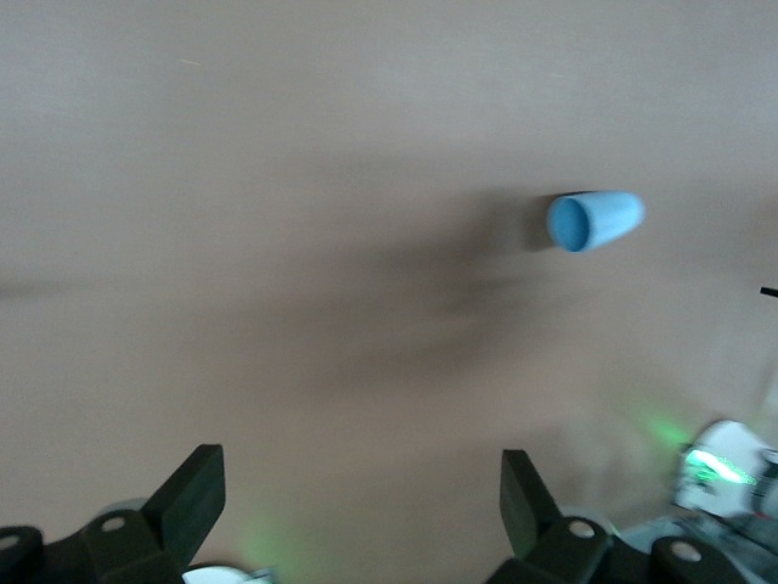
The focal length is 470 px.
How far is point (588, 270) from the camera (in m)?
0.726
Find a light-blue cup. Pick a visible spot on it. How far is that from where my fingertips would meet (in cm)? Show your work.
Where the fingertips would meet: pixel (363, 475), depth ~ 16.4 cm
Light-blue cup: pixel (585, 219), depth ~ 63.5 cm
Forward = object depth - fingertip depth = 63.5 - 16.4 = 47.1 cm
Right of the fingertips ~ 27.1 cm
Down from the fingertips ~ -16.7 cm
Distance = sqrt(forward**2 + right**2 + down**2) = sqrt(47.1**2 + 27.1**2 + (-16.7)**2) = 56.8 cm
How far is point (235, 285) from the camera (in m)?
0.538
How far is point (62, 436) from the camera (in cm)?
52.4
